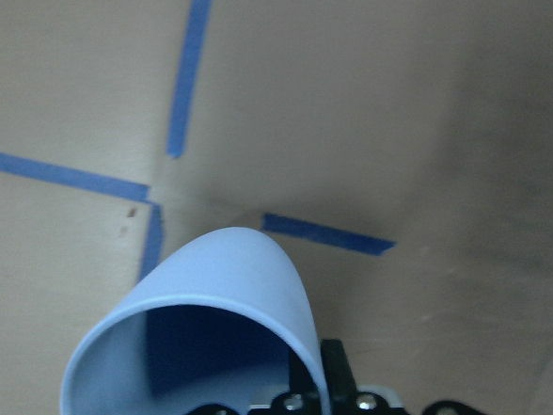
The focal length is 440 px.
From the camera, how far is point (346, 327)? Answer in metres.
0.25
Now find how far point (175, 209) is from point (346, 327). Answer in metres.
0.12
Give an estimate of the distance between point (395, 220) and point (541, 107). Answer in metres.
0.09
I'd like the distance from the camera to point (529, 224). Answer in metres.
0.23
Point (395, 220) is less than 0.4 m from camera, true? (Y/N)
Y
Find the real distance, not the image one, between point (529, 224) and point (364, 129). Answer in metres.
0.10
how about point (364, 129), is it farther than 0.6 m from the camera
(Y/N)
N
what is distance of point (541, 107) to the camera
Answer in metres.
0.22
